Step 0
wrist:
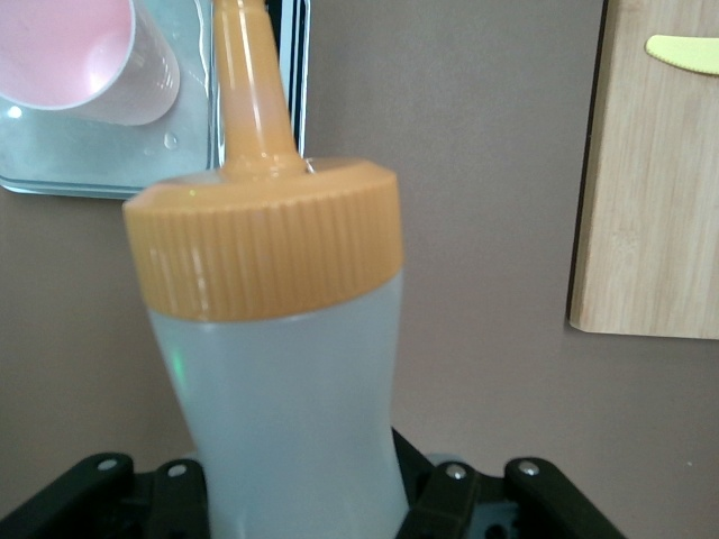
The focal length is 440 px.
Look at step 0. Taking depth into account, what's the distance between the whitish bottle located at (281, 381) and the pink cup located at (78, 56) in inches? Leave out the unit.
9.8

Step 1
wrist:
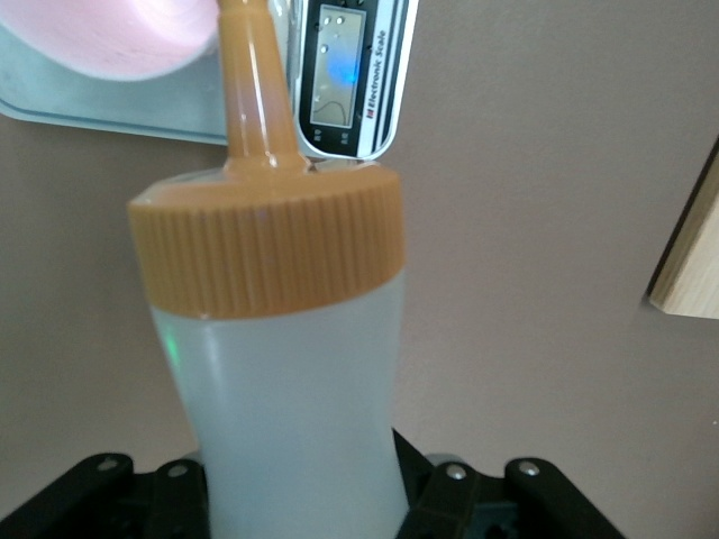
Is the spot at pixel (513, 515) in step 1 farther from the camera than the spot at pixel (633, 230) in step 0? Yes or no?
No.

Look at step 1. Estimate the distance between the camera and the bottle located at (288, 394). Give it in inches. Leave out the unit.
3.4

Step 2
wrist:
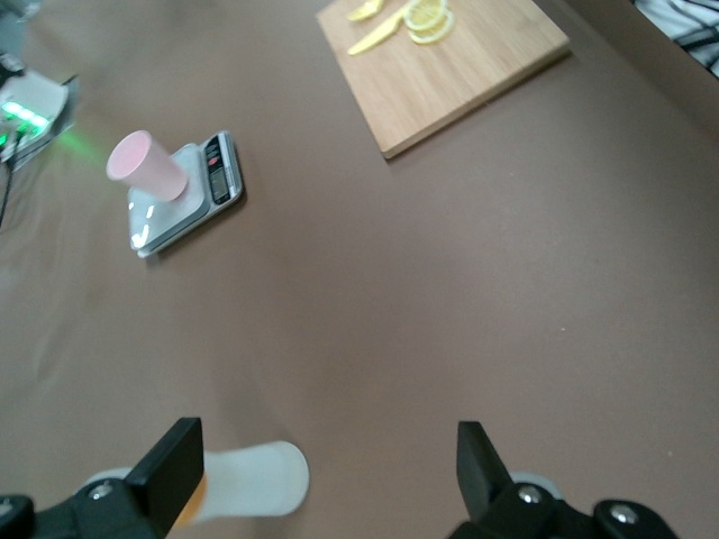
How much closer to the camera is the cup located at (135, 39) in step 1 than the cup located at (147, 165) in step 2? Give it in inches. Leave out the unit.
15.9

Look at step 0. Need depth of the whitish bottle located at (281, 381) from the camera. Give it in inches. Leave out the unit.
3.2

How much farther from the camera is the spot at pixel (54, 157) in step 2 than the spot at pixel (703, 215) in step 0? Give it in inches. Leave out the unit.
26.3

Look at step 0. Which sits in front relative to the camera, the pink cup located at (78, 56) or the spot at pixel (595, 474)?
pink cup located at (78, 56)

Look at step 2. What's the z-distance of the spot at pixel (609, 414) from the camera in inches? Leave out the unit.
13.7

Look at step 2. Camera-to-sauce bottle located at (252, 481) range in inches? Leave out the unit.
14.9

